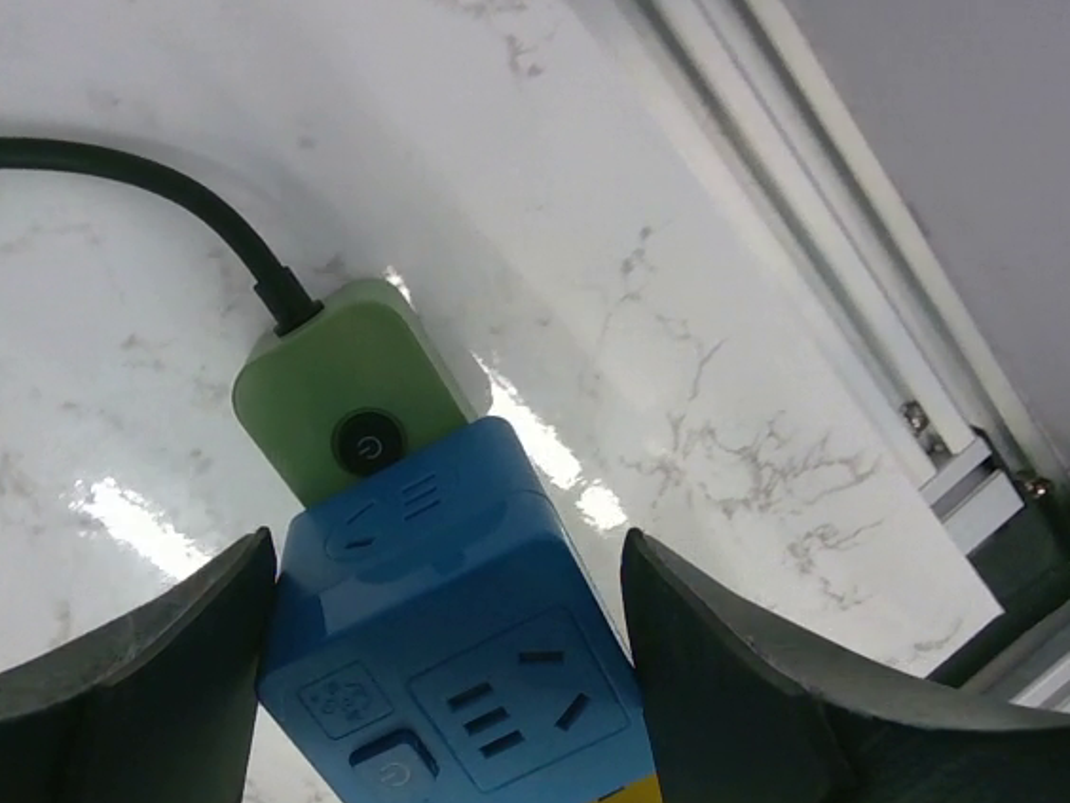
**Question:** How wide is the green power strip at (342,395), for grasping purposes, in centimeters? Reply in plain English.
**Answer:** A gripper closing on the green power strip at (342,395) needs an opening of about 4.5 cm.

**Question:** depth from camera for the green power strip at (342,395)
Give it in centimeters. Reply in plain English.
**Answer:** The green power strip at (342,395) appears at a camera distance of 16.7 cm.

